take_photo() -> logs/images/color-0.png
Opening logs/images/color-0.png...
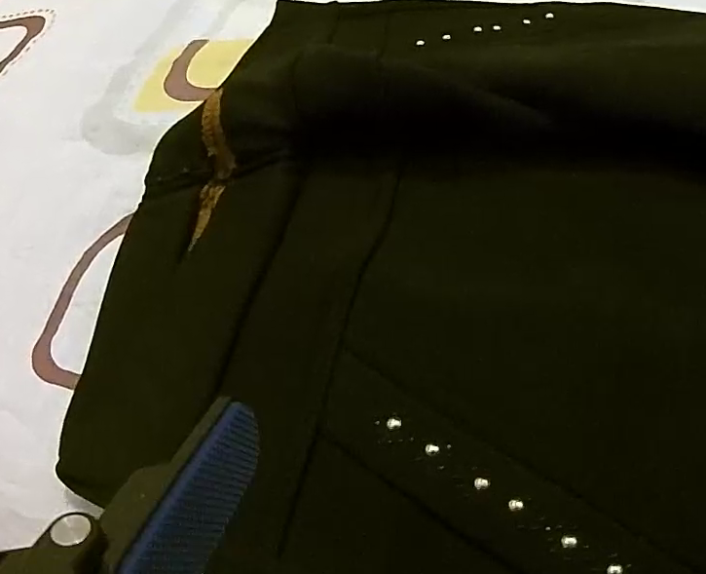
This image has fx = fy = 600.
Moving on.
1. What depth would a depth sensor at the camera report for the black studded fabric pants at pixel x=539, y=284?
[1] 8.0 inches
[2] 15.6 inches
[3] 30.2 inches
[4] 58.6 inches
[1]
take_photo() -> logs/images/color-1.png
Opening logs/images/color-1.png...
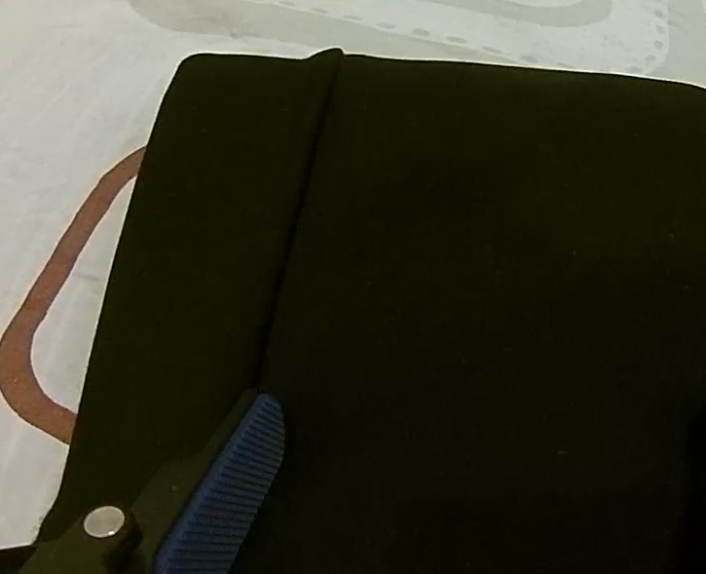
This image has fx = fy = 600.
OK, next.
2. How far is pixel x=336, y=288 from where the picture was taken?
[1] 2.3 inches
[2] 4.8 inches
[2]
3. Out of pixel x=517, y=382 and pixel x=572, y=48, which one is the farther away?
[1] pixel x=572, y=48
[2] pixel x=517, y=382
[1]
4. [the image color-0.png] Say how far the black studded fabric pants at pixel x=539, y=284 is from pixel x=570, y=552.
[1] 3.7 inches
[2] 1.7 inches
[1]
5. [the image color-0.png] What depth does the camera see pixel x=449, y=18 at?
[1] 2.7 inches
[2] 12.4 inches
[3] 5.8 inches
[2]
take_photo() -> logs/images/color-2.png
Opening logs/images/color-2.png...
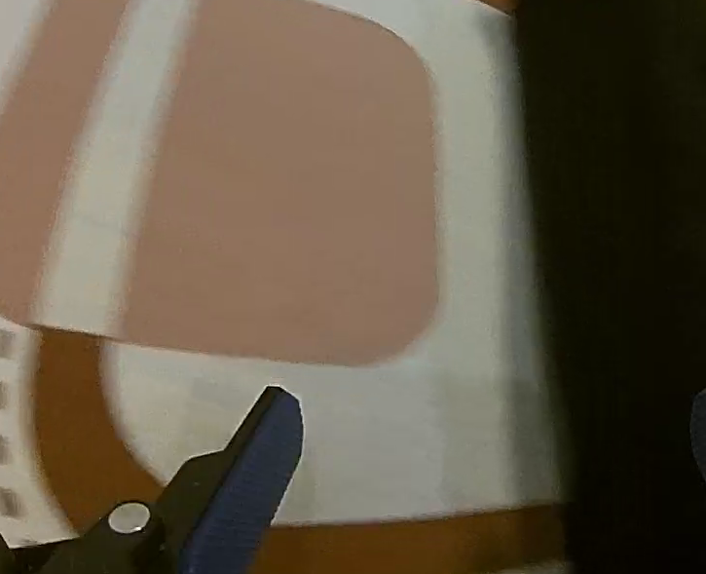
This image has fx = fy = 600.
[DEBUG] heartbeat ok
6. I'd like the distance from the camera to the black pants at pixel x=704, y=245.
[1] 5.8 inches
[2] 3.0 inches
[1]
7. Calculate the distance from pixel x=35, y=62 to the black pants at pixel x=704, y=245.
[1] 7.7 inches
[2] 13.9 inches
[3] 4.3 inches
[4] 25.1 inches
[1]
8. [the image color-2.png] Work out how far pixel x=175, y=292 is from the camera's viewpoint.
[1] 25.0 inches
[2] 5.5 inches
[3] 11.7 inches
[2]
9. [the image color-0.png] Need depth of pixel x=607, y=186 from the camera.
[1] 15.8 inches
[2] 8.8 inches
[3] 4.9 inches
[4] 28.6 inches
[2]
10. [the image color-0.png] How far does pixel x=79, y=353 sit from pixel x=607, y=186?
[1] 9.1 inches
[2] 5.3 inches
[1]
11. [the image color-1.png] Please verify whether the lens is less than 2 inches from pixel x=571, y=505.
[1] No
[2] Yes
[1]
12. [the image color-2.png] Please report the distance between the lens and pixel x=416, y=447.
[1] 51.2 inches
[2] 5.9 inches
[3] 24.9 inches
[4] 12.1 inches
[2]
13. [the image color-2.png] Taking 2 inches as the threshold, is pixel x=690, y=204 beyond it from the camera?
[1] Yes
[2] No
[1]
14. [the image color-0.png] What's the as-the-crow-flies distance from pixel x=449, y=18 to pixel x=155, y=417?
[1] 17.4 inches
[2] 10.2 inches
[2]
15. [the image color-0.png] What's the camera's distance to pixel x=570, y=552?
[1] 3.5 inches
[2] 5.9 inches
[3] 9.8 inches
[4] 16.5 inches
[2]
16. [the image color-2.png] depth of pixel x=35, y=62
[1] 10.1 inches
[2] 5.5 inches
[2]
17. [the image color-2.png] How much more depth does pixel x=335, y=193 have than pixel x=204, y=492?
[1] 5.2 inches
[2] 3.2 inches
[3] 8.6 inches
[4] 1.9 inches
[2]
